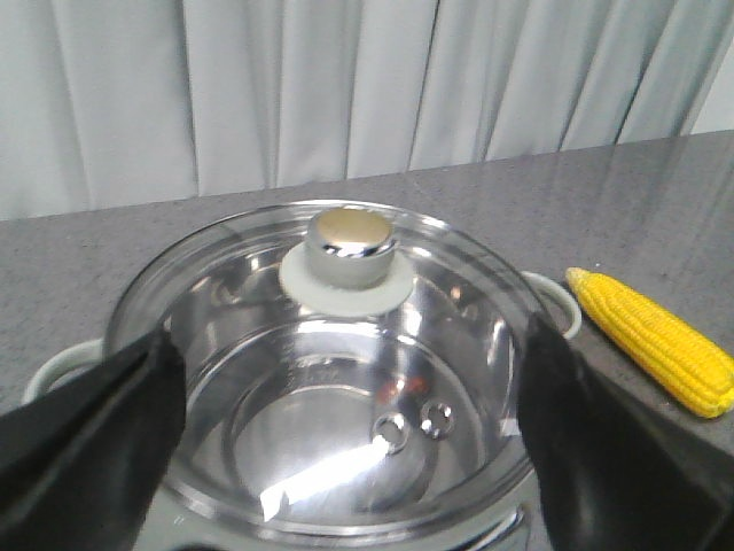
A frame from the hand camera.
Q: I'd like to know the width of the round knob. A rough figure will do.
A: 4cm
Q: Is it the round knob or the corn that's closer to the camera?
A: the round knob
